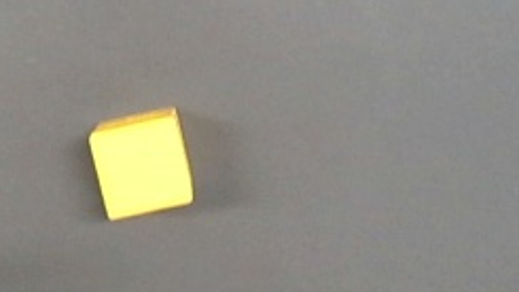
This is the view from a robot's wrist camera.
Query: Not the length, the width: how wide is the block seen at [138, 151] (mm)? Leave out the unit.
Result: 49
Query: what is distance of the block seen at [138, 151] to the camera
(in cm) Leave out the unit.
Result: 45.6
